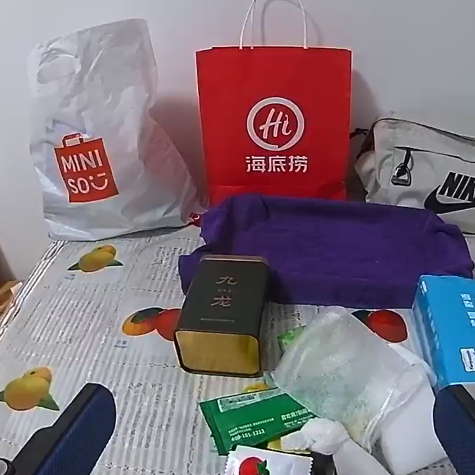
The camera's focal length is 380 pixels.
The dark tea tin — how wide is it in reality in cm? Tell me briefly.
Answer:
Around 7.7 centimetres, I'd say.
Depth check: which is nearer the camera, the dark tea tin or the red paper bag seen at column 276, row 121? Tell me briefly.
Answer:
The dark tea tin.
the white MINISO bag seen at column 90, row 140 vs the grey Nike pouch, which is further away
Tell me briefly.
Answer:
My answer is the grey Nike pouch.
Which is more close to camera, the purple cloth tray or the blue tissue pack? Tell me briefly.
Answer:
Pretty sure it's the blue tissue pack.
The green wipe packet — depth in cm? Tell me briefly.
Answer:
It's roughly 28.8 centimetres from the lens.
